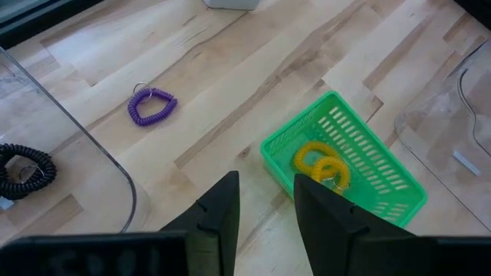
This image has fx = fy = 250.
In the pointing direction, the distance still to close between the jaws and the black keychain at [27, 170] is 12.6 cm.
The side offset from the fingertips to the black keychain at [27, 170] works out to 23.4 cm left.
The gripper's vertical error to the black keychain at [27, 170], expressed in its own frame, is 5.8 cm down.
